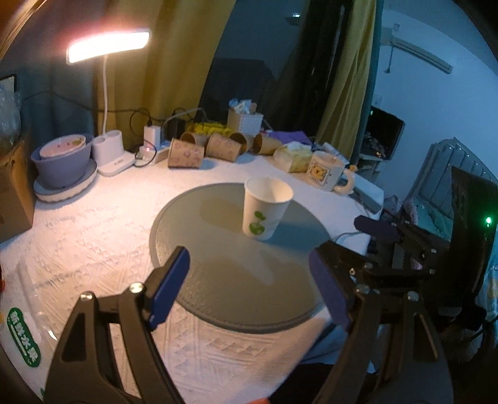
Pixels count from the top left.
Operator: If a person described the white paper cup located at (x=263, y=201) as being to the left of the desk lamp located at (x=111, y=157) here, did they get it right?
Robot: no
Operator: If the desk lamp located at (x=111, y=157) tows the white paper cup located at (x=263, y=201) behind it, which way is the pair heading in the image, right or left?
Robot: left
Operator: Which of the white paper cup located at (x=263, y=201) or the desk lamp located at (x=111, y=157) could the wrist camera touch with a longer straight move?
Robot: the desk lamp
